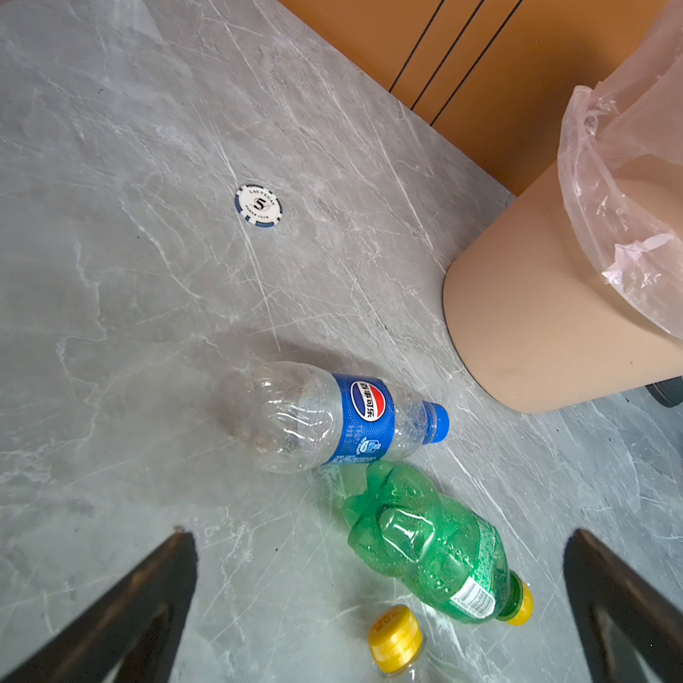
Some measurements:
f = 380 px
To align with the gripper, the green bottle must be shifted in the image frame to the left.
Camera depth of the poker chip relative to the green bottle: farther.
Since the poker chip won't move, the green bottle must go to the left in the image to meet it.
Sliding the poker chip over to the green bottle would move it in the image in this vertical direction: down.
